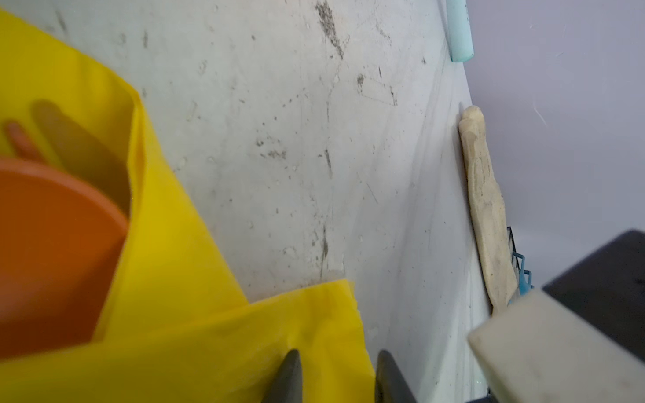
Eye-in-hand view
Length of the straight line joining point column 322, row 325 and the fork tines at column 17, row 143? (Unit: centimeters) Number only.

9.9

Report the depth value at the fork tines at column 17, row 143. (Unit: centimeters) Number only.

5.8

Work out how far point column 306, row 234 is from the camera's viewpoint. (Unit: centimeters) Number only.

12.2

